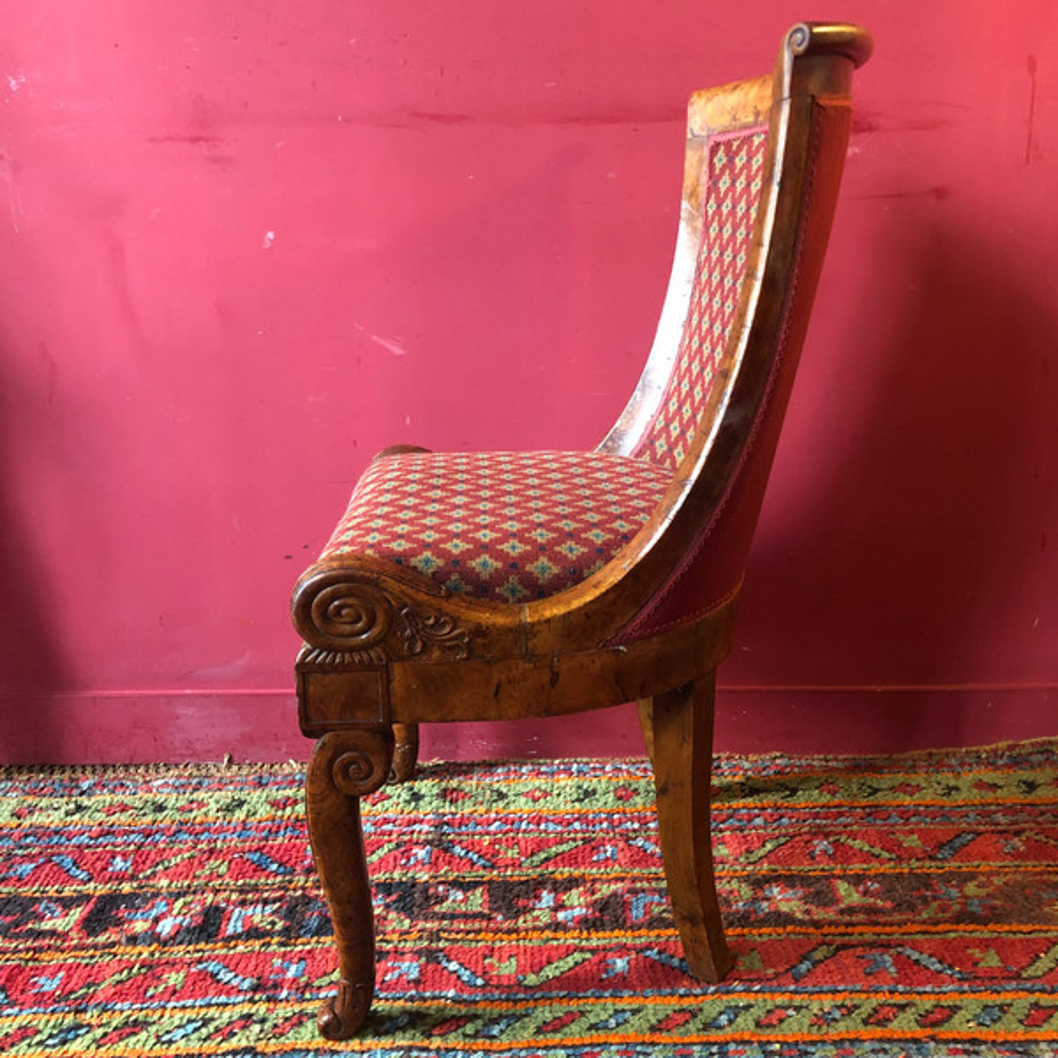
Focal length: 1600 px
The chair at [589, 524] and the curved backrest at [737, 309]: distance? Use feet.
~0.8ft

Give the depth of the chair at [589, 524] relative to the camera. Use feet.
~4.9ft

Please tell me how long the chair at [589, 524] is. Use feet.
~3.3ft

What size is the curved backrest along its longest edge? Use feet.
~1.8ft

